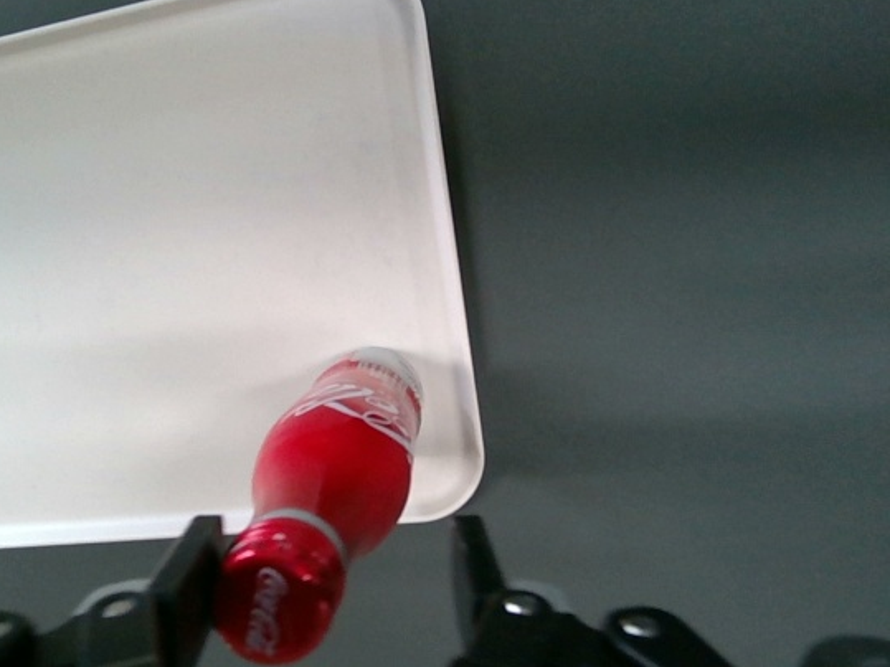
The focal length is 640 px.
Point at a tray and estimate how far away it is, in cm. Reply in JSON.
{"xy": [131, 260], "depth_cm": 32.6}
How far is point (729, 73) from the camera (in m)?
0.271
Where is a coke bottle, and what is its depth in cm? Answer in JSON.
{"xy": [337, 464], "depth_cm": 17.2}
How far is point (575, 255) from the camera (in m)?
0.292
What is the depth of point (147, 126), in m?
0.314
